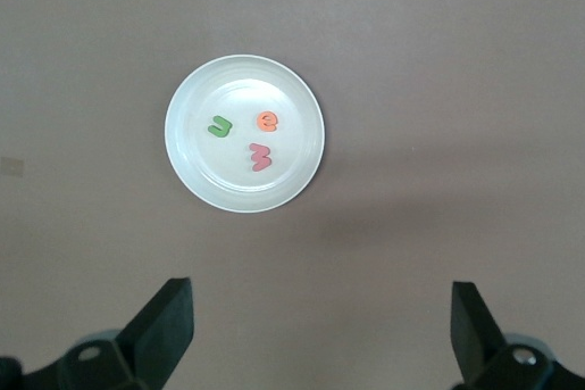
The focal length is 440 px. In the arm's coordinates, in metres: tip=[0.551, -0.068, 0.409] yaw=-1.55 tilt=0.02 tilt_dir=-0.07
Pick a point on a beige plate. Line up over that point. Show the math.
Beige plate: at (216, 183)
Going straight down, the gripper lands at: (343, 147)
Error right in the image: about -0.165 m
Error up in the image: about -0.045 m
Image right, in the arm's axes = (cos(yaw), sin(yaw)) = (cos(-1.55), sin(-1.55)) = (0.021, -1.000)
Image up, in the arm's axes = (-sin(yaw), cos(yaw)) = (1.000, 0.021)
Move = error right * image right + error up * image up = -0.165 * (0.021, -1.000) + (-0.045) * (1.000, 0.021) = (-0.048, 0.164) m
Target = tip + move = (0.551, -0.068) + (-0.048, 0.164) = (0.503, 0.096) m
Distance to move = sqrt((-0.048)^2 + 0.164^2) = 0.171 m
Lined up before moving (within 0.02 m)? 0.171 >= 0.02, so no
